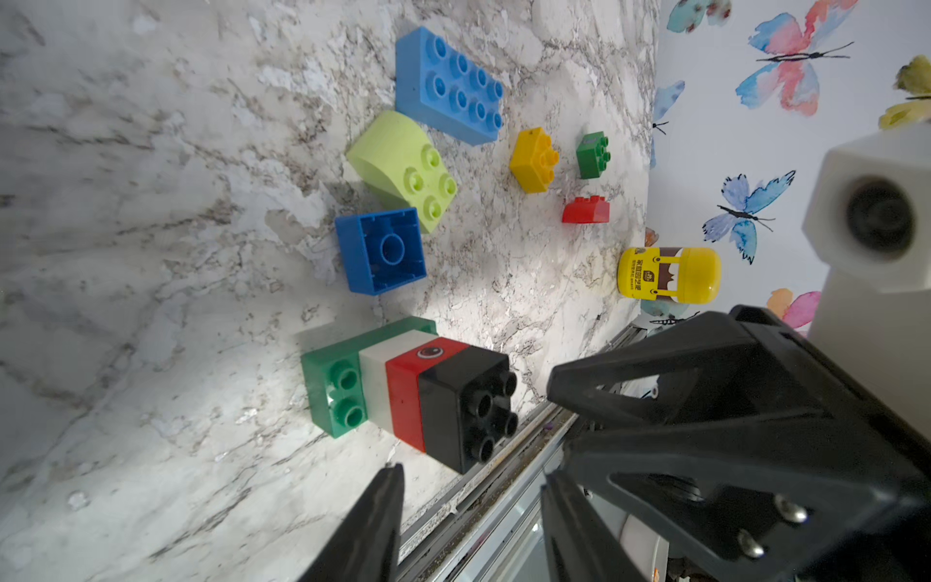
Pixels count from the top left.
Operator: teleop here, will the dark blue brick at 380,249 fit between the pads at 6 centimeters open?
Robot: yes
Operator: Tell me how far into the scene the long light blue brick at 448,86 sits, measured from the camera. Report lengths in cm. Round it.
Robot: 16 centimeters
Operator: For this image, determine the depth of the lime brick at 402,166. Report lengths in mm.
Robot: 154 millimeters
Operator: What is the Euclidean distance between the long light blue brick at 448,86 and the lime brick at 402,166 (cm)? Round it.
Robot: 5 centimeters
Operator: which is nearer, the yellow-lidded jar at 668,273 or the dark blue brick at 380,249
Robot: the dark blue brick
